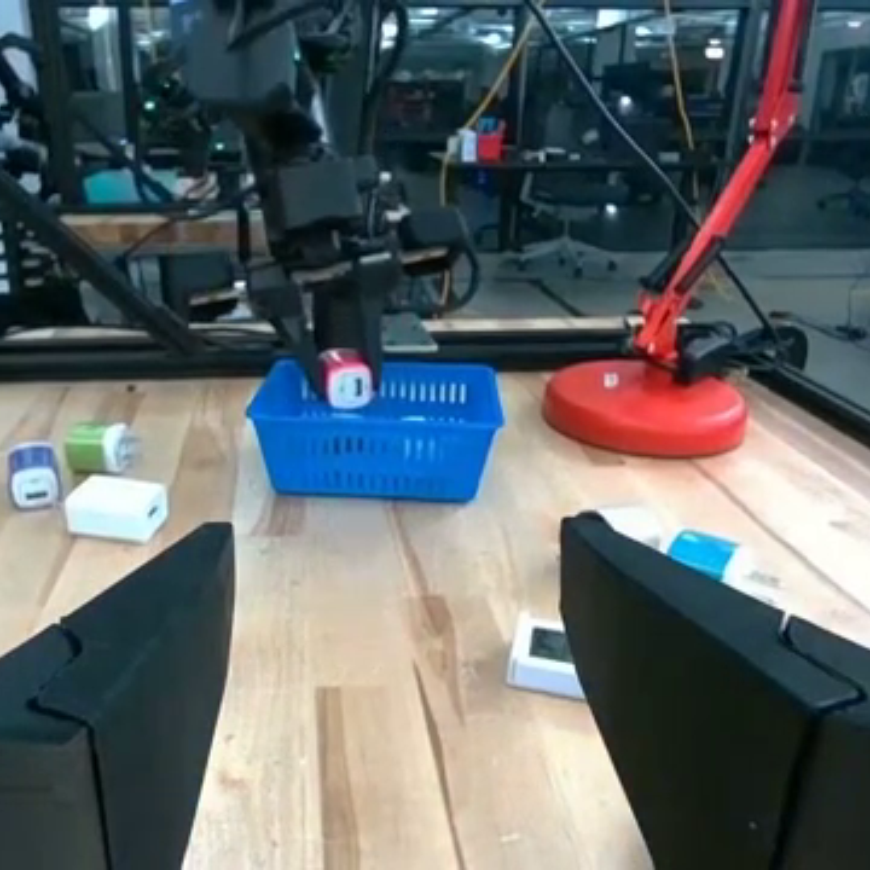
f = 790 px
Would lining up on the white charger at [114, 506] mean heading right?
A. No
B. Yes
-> A. No
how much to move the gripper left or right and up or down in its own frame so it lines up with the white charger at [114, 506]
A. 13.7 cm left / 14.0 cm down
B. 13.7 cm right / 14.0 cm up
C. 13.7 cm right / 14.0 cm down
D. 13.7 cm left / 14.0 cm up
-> A. 13.7 cm left / 14.0 cm down
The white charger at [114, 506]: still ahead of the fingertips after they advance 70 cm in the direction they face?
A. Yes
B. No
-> B. No
